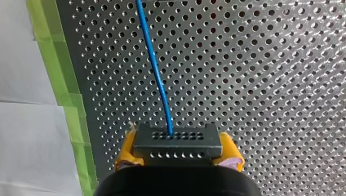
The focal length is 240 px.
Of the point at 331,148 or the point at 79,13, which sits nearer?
the point at 79,13

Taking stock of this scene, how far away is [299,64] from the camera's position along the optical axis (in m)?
0.371

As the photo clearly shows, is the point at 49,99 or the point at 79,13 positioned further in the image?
the point at 49,99

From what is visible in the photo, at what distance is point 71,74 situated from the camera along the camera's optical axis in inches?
16.73

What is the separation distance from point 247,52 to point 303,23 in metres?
0.082

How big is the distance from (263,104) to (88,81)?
300mm

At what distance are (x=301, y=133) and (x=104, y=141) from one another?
36.2 cm

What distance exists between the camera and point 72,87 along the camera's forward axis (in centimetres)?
43.7

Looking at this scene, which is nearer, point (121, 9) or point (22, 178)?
point (121, 9)

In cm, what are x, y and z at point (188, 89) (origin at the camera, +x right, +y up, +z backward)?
(2.5, 2.6, -41.1)

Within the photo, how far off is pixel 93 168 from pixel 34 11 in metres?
0.315

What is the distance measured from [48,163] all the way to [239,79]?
0.441 meters

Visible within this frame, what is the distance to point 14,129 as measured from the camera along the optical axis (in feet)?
1.669

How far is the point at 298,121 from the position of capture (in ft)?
1.358

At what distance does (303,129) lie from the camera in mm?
423

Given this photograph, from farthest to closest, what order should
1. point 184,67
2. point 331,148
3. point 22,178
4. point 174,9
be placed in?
1. point 22,178
2. point 331,148
3. point 184,67
4. point 174,9

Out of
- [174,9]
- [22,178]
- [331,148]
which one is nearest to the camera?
[174,9]

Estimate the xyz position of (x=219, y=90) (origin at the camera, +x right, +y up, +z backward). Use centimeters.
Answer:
(7.4, 2.4, -40.5)

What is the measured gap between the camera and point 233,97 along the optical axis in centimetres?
40.8

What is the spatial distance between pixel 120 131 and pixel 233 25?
0.898 feet

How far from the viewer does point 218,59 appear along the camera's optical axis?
38.2 centimetres

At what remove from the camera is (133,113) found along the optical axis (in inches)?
17.66

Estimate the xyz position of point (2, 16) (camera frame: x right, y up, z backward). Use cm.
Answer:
(-27.7, 14.2, -39.4)
